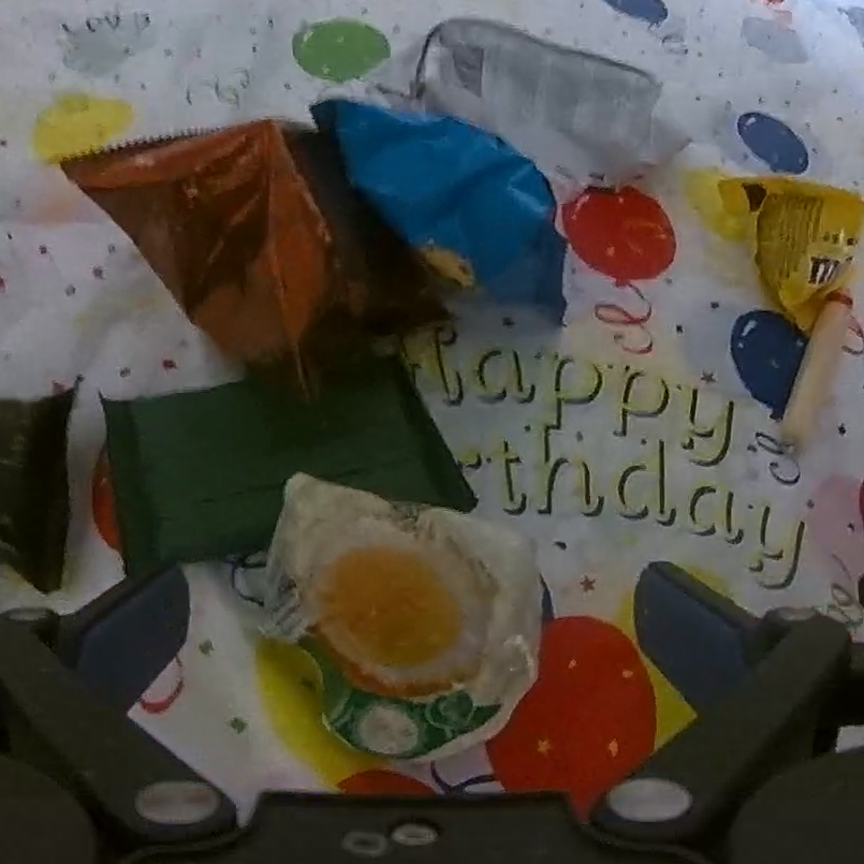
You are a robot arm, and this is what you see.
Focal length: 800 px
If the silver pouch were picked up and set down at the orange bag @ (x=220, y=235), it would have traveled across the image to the left.
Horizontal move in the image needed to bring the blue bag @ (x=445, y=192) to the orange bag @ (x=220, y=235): left.
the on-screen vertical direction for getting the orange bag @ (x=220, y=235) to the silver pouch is up
